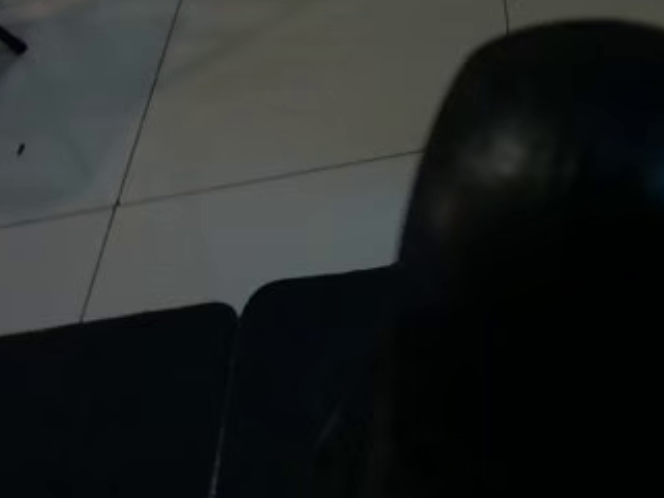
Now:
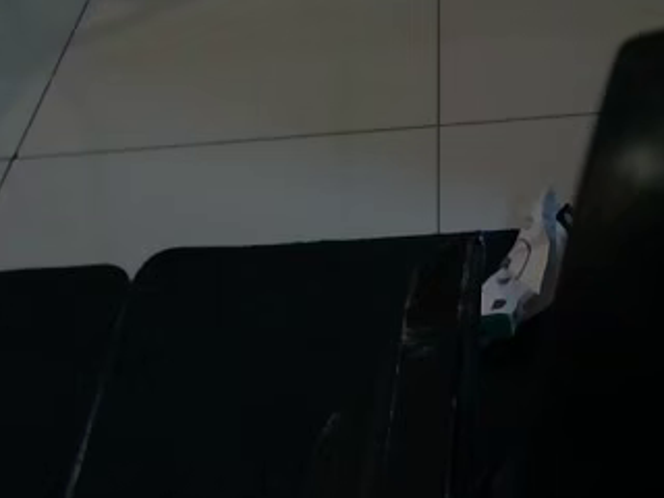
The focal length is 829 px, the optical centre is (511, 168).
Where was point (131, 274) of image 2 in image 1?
[239, 311]
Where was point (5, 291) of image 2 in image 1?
[123, 336]
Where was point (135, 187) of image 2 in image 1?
[233, 224]
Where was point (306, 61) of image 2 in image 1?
[381, 81]
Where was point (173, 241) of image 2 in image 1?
[275, 275]
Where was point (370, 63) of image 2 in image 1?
[445, 76]
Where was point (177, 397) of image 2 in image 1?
[297, 428]
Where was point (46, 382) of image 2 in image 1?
[172, 423]
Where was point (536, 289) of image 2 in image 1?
hidden
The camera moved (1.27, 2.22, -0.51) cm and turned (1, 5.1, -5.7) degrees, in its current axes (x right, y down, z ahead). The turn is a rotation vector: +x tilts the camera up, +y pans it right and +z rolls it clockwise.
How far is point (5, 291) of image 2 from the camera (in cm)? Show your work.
Match in image 1: (123, 336)
Lens distortion: too large to triangulate
Depth by eye ~ 80.2 cm
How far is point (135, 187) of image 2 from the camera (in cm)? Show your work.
Match in image 1: (233, 224)
Lens distortion: small
Corrected for the turn = (233, 224) rotated by (-1, -5.1, 5.7) degrees = (143, 208)
Shift in y = 208 - 187 = 21 px
Pixels from centre = 208 - 168 = 40 px
Depth = (focal length * move down - pixels from centre * move ahead) / shift = (829 * 2.22 - 40 * (-0.51)) / 21 = (1840.38 - (-20.4)) / 21 = 1860.78 / 21 = 88.6 cm
